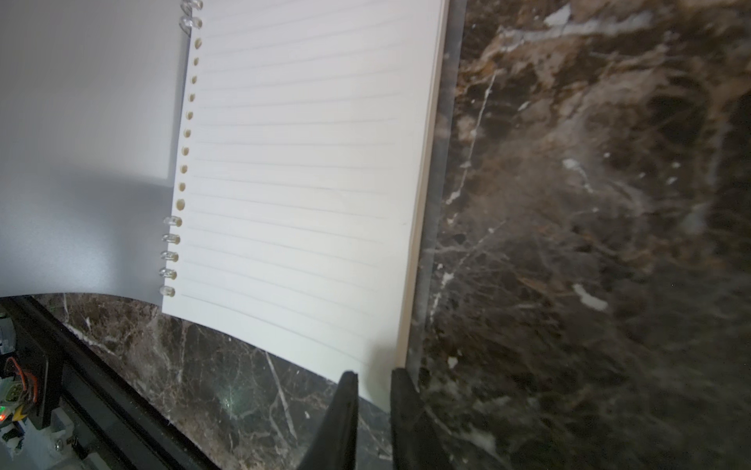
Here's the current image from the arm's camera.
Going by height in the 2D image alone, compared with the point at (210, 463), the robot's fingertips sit higher.
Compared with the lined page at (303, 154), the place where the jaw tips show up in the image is lower.
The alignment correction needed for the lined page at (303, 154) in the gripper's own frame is 0.034 m to the left and 0.064 m up.
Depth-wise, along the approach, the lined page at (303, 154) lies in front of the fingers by 0.063 m.
